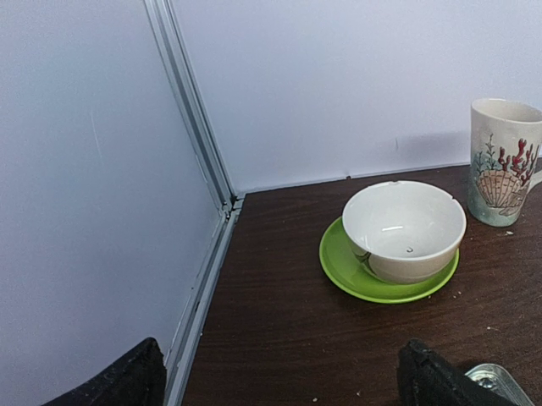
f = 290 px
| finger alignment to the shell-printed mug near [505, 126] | 22 centimeters right and 8 centimeters up |
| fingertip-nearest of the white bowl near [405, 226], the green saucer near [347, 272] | the green saucer |
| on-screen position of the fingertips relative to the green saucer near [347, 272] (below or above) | below |
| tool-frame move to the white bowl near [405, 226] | 14 centimeters right, 5 centimeters down and 20 centimeters forward |
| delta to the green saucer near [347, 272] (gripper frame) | 7 centimeters right, 9 centimeters down and 17 centimeters forward |
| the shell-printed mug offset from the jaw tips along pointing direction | 17 centimeters |
